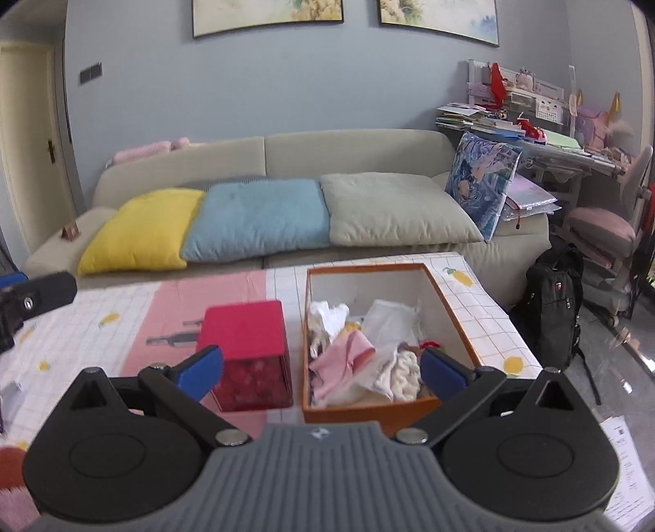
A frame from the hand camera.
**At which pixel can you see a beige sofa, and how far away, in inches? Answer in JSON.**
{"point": [348, 152], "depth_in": 54.4}

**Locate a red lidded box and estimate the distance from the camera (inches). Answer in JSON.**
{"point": [246, 332], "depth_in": 15.8}

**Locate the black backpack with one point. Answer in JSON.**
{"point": [553, 311]}

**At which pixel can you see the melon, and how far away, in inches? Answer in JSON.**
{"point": null, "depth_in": null}

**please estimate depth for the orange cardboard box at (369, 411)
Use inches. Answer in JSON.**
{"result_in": 11.8}

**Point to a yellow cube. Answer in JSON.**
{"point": null}

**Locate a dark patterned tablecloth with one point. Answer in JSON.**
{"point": null}

